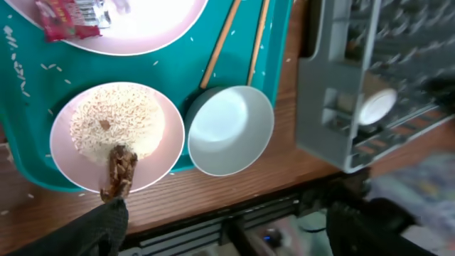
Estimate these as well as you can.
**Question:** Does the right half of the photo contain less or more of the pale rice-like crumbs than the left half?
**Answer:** Less

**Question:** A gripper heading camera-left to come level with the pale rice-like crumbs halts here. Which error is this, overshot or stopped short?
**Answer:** Stopped short

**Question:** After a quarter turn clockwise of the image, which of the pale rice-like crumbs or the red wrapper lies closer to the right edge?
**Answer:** The red wrapper

